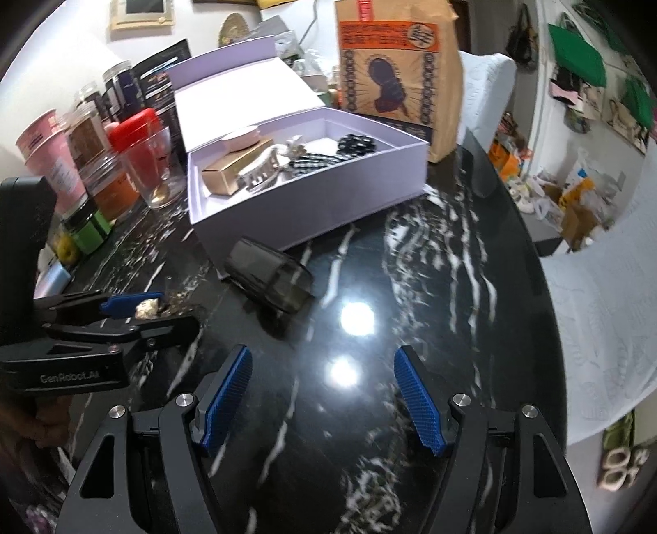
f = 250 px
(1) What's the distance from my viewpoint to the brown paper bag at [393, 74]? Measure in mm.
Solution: 228 millimetres.
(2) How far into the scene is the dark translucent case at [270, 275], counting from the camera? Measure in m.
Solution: 0.135 metres.
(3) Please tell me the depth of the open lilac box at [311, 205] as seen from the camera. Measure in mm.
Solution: 194 millimetres.
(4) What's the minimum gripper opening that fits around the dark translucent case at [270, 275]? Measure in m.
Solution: 0.031 metres.
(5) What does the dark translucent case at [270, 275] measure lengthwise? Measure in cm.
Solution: 6.4 centimetres.
